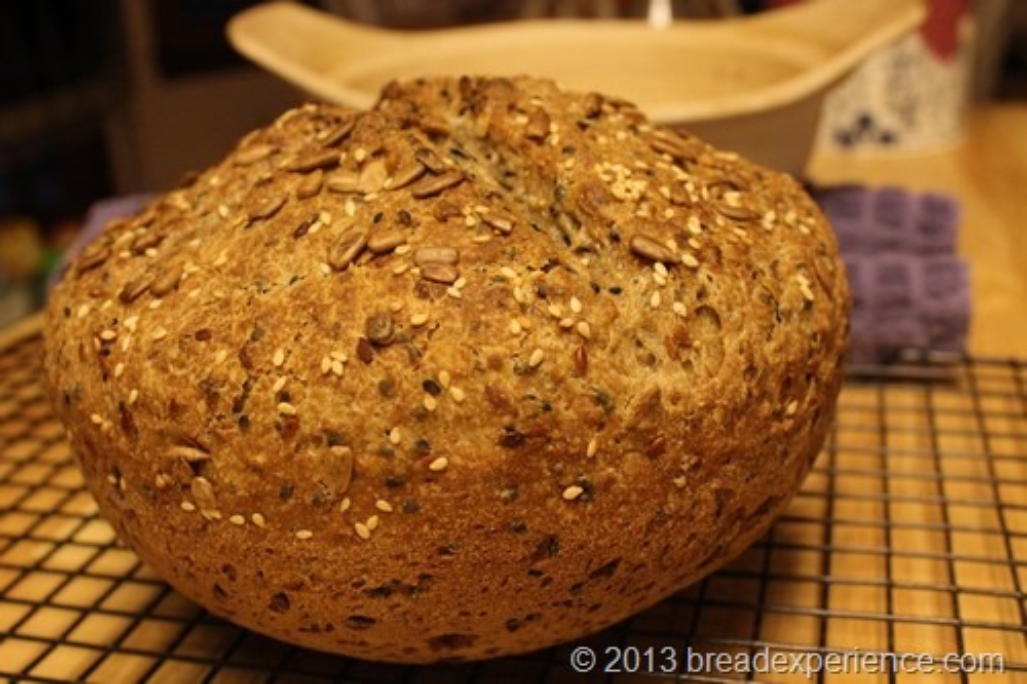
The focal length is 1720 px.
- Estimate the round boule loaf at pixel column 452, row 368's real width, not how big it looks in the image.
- Best guess: 0.202m.
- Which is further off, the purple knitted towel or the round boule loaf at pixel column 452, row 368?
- The farther one is the purple knitted towel.
